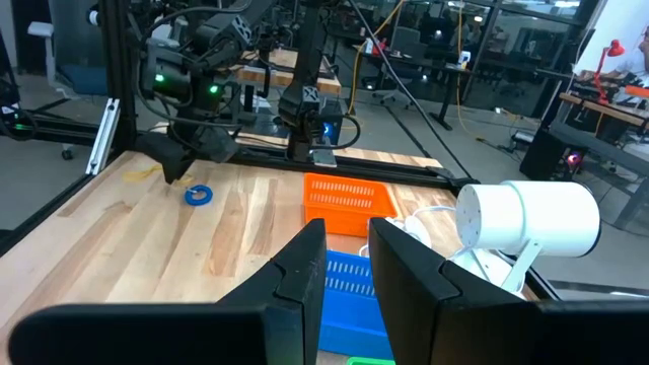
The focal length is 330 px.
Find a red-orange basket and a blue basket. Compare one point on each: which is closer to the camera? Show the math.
Red-orange basket: pixel (332, 198), depth ≈ 62.2 cm
Blue basket: pixel (352, 329), depth ≈ 32.3 cm
Compare the depths: 32.3 < 62.2
Closer: blue basket
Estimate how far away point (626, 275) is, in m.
2.19
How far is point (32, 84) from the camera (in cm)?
277.6
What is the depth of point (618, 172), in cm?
304.8
